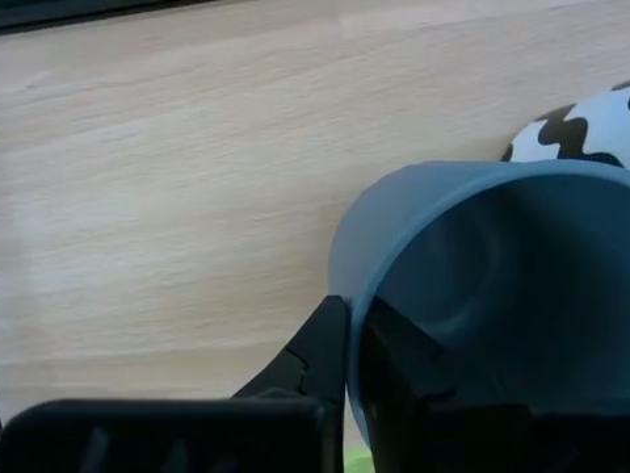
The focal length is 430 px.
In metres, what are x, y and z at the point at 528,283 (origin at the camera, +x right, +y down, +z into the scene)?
(0.080, 0.018, 0.162)

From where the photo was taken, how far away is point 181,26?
19.3 centimetres

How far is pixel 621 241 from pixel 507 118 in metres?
0.126

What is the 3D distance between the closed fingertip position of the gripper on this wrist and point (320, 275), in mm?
97

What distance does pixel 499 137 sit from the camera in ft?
0.739

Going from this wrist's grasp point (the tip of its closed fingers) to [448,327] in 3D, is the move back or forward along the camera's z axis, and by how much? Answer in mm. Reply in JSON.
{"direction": "forward", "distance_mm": 69}

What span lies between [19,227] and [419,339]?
0.589 ft

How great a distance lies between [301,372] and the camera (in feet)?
0.213

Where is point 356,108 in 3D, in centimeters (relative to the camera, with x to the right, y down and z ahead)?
(2.0, -6.3, 21.0)

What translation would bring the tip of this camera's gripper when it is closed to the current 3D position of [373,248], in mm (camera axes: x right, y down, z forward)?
(7, -17, -9)

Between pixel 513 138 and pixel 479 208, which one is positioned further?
pixel 513 138

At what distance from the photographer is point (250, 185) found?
20.0cm

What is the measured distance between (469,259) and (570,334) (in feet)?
0.160

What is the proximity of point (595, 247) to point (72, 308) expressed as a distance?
0.200 metres

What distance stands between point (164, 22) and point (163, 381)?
0.164 metres

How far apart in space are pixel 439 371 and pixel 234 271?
14.5 cm

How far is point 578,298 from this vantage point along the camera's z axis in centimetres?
14.0

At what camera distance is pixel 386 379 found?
69 millimetres

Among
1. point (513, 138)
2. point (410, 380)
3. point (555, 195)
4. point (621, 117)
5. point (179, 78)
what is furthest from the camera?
point (513, 138)

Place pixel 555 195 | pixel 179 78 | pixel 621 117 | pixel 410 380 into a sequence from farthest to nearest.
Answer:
pixel 179 78, pixel 621 117, pixel 555 195, pixel 410 380

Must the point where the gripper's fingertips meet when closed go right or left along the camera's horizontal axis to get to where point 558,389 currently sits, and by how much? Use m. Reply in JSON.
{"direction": "right", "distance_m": 0.068}

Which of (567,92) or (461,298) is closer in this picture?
(461,298)

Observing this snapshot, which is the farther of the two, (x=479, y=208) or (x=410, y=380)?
(x=479, y=208)

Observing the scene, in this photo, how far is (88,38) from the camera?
18.6cm

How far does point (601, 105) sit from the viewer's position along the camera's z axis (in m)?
0.183

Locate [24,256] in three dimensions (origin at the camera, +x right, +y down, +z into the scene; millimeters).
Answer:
(-126, 9, 179)

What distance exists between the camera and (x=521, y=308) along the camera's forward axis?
0.530 ft
